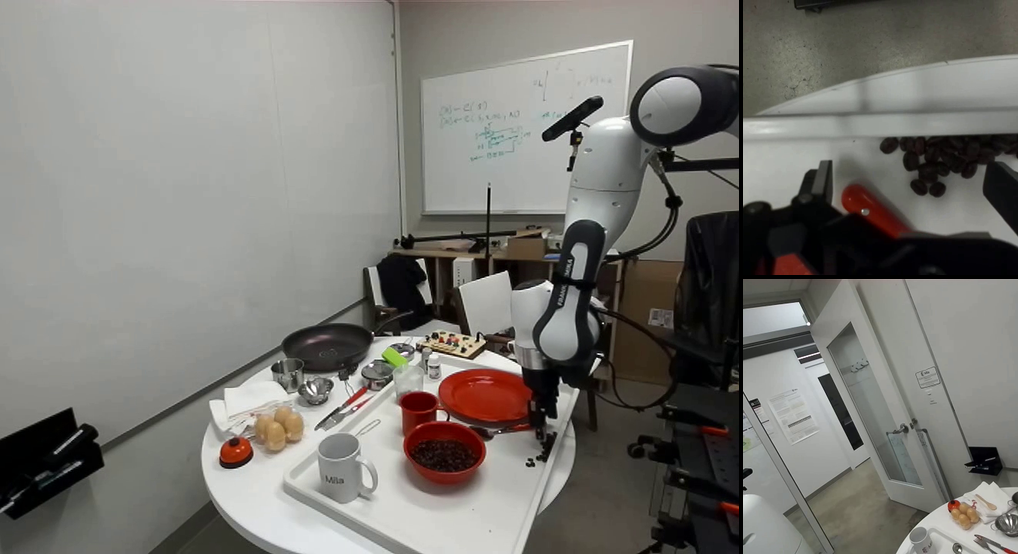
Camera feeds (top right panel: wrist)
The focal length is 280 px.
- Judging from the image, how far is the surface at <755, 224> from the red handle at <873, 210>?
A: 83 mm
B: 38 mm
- A: 83 mm
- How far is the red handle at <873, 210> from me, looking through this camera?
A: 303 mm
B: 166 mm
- B: 166 mm
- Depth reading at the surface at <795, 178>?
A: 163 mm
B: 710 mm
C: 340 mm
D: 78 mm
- A: 163 mm
